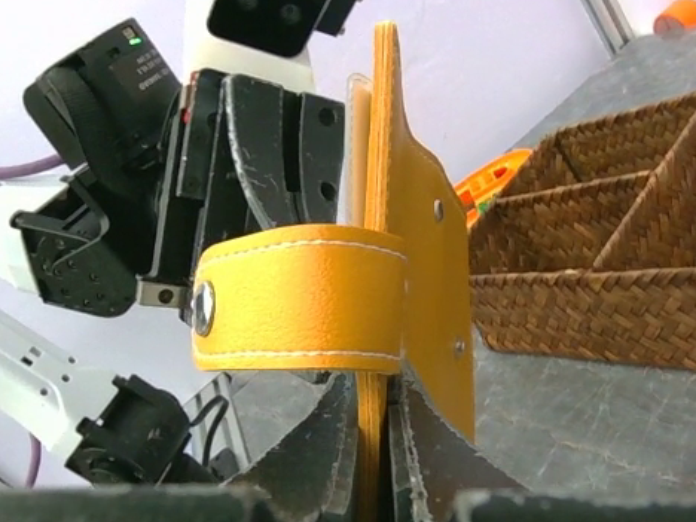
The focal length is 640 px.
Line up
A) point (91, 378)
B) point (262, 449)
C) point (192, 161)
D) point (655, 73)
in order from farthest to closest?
point (655, 73) > point (262, 449) > point (91, 378) > point (192, 161)

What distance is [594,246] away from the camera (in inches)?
18.77

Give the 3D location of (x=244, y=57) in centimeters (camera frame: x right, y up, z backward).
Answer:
(-4.1, 8.2, -26.9)

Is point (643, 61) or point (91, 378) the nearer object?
point (91, 378)

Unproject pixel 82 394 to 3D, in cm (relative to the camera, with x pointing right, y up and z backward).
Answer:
(-20.0, -10.2, -49.1)

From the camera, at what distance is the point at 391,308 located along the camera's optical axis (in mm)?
107

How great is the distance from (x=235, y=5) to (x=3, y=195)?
20.7cm

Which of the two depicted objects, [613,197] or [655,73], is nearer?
[613,197]

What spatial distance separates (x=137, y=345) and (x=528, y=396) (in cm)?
54.3

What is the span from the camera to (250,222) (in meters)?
0.252

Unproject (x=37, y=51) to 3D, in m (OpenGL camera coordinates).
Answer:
(-0.334, 0.225, -0.726)

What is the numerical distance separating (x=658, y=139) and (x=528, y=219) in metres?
0.115

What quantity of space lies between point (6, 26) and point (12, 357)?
413 mm

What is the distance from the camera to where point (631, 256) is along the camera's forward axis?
379 mm

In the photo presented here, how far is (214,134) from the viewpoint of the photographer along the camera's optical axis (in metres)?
0.252

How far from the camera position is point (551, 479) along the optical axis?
36.3 centimetres

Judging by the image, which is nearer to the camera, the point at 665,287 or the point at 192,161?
the point at 192,161

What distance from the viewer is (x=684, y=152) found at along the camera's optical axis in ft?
1.339

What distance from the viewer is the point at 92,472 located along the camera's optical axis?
0.486m

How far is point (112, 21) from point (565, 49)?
1.923ft

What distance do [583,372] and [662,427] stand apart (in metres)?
0.078

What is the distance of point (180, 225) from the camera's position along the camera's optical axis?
0.260 metres

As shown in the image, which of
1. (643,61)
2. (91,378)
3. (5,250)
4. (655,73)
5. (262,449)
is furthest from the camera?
(643,61)
